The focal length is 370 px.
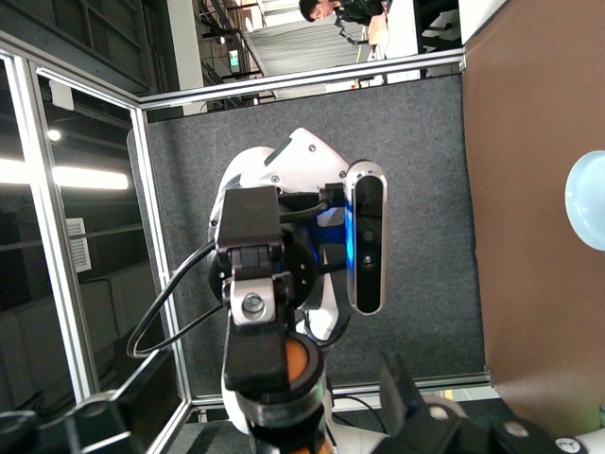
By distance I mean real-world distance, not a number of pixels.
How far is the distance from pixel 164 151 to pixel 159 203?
207 millimetres

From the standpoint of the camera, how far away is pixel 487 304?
1296mm

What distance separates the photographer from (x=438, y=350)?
1412 mm

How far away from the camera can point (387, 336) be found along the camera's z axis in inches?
56.20

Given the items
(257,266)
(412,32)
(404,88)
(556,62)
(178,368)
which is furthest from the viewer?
(412,32)

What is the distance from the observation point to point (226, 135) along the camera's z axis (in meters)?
1.410

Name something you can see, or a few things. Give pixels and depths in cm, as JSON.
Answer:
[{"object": "switch", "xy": [298, 357], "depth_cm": 18.2}]

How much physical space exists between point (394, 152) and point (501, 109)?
406 millimetres

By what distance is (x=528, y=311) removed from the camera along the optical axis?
1.014 m

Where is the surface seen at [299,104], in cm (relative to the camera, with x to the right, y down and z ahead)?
(-2.1, -46.9, 137.8)

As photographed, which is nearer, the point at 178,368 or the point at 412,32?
the point at 178,368

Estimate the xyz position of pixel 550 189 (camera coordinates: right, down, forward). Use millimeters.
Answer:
(574, -92, 847)

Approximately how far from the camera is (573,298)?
2.650ft

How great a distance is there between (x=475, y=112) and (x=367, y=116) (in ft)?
1.207

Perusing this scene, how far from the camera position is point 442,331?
1.404 m

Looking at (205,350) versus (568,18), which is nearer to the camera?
(568,18)

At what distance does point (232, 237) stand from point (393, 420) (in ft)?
0.342

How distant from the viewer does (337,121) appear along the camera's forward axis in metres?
1.372
